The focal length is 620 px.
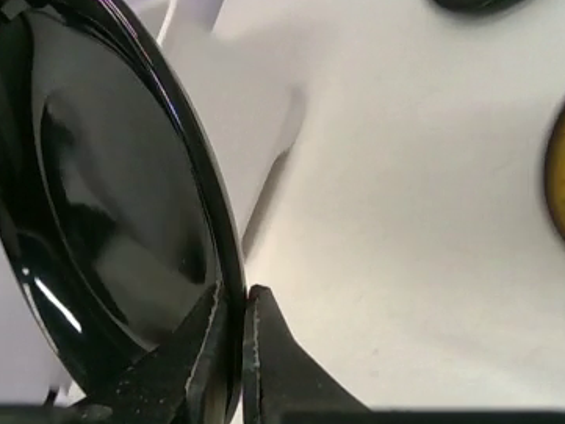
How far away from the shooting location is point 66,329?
0.22 metres

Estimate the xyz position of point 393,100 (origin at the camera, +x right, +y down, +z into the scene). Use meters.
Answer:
(0.090, -0.090, 0.504)

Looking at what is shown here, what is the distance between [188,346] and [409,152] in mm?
389

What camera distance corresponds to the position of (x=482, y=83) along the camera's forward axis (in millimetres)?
432

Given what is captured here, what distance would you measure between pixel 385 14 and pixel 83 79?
42.9 cm

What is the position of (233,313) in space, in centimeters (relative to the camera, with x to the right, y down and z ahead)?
(-1.0, 2.0, 12.3)

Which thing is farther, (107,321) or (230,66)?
(230,66)

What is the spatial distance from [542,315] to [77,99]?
261 mm

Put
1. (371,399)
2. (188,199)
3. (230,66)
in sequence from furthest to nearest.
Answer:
(230,66) → (371,399) → (188,199)

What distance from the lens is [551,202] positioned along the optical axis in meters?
0.33

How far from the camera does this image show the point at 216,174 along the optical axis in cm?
12.8

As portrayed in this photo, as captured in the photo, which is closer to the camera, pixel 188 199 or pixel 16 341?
pixel 188 199

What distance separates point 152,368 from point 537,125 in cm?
34.7

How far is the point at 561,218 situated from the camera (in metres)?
0.33

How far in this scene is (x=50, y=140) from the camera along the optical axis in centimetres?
21.1

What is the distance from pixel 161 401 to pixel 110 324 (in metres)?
0.15

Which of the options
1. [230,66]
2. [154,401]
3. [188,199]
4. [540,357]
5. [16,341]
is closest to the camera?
[154,401]

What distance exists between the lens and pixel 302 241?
0.53 meters

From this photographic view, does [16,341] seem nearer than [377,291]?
No

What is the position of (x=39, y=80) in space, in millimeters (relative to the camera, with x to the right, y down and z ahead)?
(-79, -43, 199)

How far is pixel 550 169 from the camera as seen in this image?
13.51 inches

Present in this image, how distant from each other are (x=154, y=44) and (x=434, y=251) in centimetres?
31.2

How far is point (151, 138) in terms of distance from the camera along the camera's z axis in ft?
0.57
